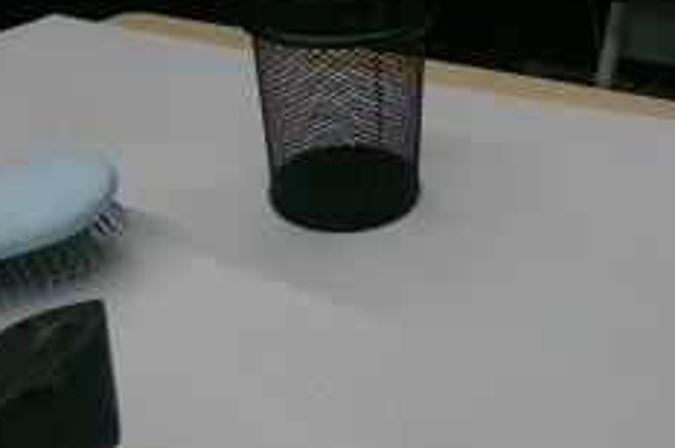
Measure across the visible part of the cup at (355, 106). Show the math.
Real size ~ 7.3 cm
Edges: (263, 106), (420, 106)
Size in the image = 420 - 263 = 157 px
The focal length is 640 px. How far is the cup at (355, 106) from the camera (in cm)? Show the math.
Distance from the camera = focal length * real size / size in the image = 640 * 7.3 / 157 = 29.8 cm
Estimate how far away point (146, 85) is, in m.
0.476
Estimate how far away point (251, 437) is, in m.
0.222
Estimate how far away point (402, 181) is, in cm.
31.9
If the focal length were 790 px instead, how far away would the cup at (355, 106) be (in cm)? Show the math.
Distance from the camera = focal length * real size / size in the image = 790 * 7.3 / 157 = 36.7 cm
